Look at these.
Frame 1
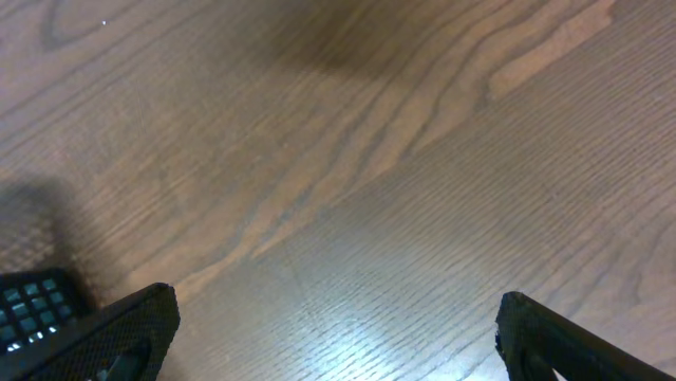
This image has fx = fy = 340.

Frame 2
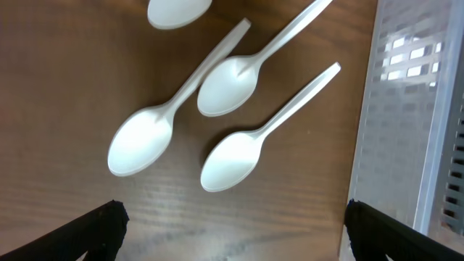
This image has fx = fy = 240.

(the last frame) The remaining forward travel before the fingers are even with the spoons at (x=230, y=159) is 10.1 cm.
